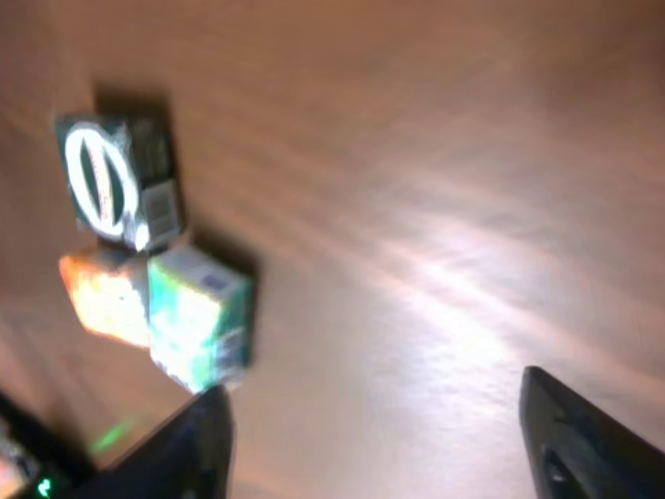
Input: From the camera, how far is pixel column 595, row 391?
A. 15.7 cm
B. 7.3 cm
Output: A
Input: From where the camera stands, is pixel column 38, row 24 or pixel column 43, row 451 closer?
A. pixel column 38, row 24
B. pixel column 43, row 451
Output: A
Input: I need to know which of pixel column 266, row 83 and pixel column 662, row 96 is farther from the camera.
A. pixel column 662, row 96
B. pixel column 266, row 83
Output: B
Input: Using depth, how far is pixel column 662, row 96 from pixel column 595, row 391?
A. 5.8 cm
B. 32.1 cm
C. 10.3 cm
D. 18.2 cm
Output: C
